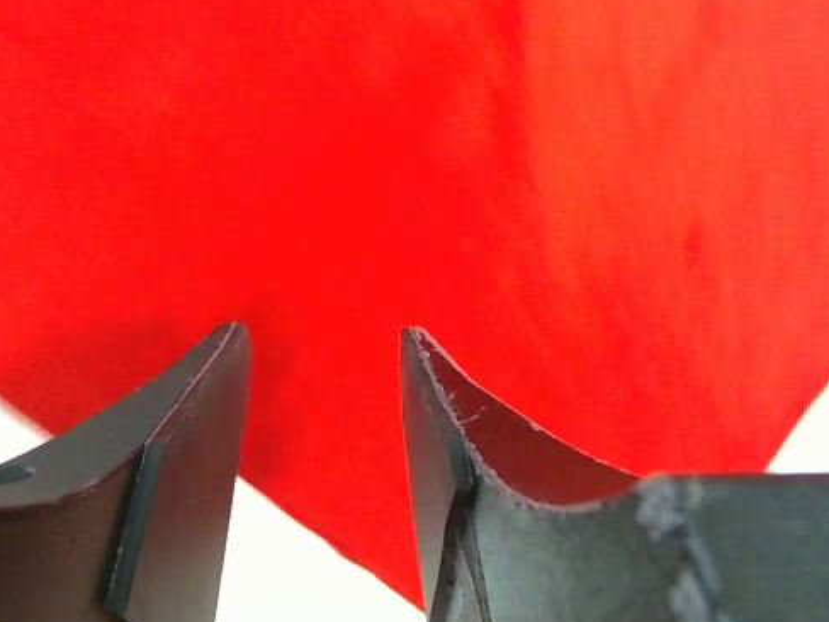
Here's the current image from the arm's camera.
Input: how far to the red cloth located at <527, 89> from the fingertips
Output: 102mm
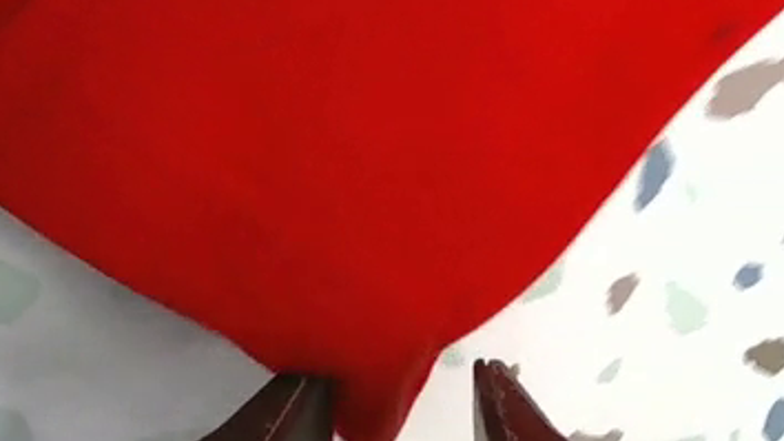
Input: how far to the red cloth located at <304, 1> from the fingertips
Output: 65mm
